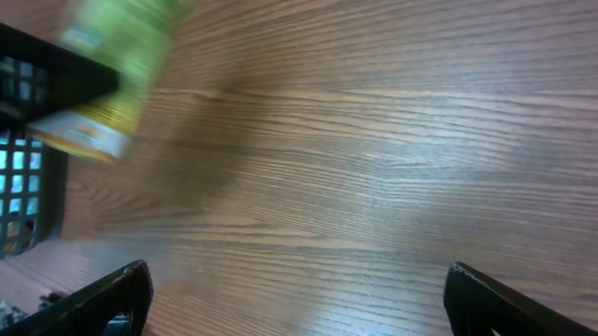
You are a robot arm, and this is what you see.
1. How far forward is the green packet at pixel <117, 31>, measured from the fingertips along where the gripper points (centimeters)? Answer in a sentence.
In the gripper's forward direction, the gap from the tips to the green packet at pixel <117, 31> measures 14.1 cm.
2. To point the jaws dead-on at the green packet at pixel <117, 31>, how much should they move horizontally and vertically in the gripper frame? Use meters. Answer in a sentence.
The in-plane displacement from the gripper axis to the green packet at pixel <117, 31> amounts to 0.117 m left and 0.070 m up.
